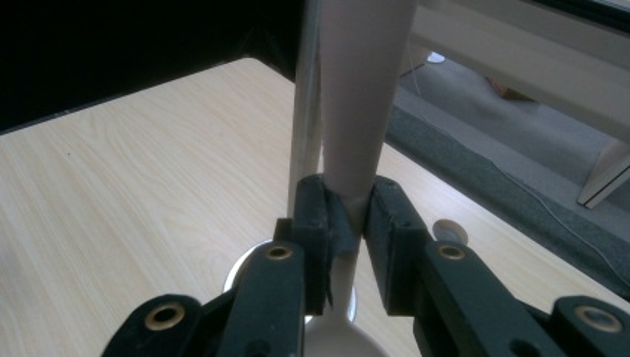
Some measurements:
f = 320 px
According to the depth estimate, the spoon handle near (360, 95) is 7.1 centimeters from the camera.
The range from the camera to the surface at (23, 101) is 76.8 centimeters.
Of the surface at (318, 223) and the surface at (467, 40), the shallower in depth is the surface at (318, 223).
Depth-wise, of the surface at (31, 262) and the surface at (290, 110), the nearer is the surface at (31, 262).
